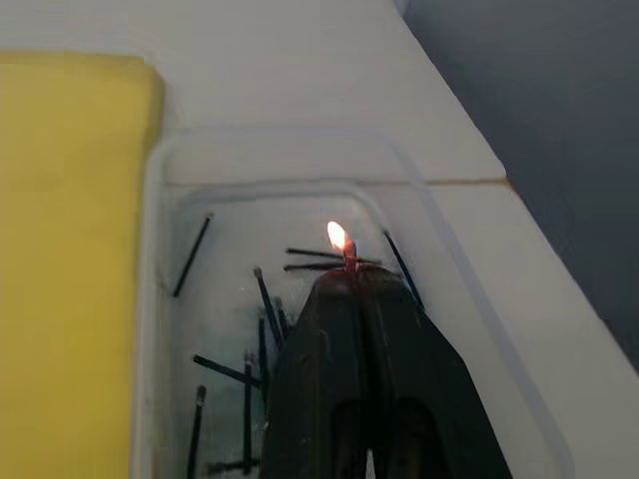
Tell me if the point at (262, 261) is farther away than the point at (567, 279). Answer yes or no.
no

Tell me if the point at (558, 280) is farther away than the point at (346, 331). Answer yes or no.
yes

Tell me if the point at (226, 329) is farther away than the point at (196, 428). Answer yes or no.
yes

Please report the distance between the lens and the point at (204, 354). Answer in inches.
6.9 in

